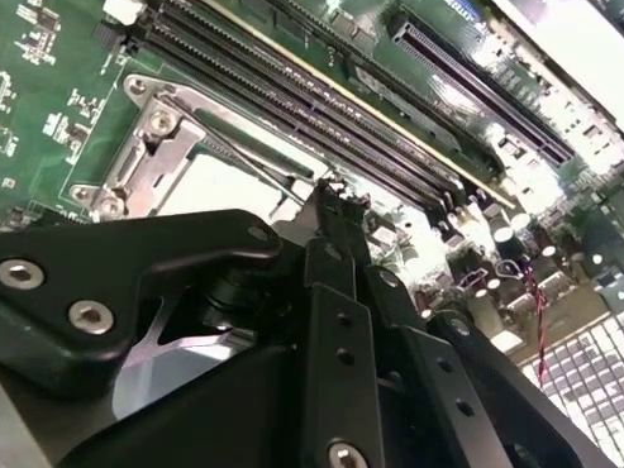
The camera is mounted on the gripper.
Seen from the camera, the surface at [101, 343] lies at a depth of 2.7 inches.
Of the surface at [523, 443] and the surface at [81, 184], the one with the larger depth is the surface at [81, 184].
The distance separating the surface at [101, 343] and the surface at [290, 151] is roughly 5.3 inches.
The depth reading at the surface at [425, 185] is 8.0 inches.
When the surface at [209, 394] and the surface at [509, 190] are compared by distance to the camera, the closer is the surface at [209, 394].
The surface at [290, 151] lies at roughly 7.6 inches from the camera.
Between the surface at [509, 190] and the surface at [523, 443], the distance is 4.5 inches.
